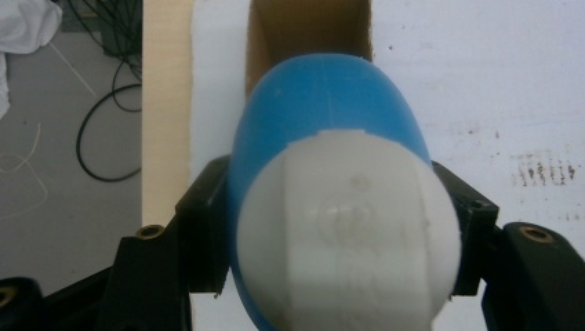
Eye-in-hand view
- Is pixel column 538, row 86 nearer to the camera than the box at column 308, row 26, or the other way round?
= box at column 308, row 26
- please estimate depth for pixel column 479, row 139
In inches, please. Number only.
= 14.7
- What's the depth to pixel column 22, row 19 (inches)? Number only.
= 45.4
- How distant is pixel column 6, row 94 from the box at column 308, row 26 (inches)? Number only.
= 59.7
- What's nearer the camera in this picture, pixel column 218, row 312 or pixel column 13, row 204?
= pixel column 218, row 312
